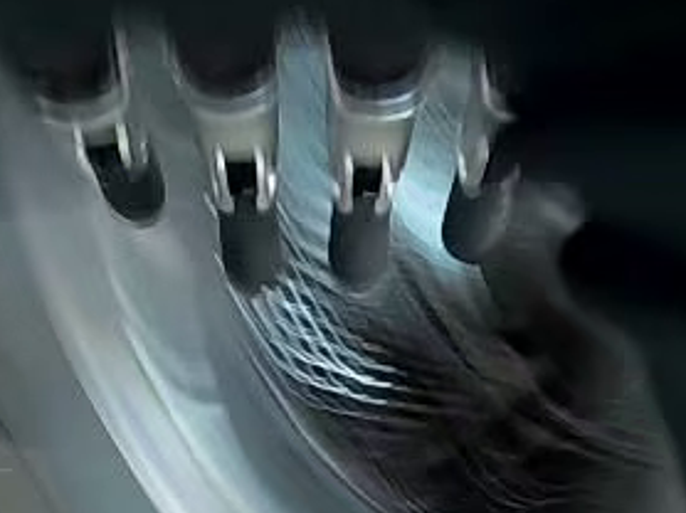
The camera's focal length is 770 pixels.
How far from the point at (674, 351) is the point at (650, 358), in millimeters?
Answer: About 3 millimeters.
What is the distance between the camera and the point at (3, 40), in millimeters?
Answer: About 98 millimeters.
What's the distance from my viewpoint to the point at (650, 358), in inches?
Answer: About 3 inches.
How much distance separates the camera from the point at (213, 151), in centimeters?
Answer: About 16 centimeters.
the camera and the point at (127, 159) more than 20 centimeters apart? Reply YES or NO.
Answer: NO.
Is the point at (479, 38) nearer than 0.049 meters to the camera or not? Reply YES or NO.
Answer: NO.
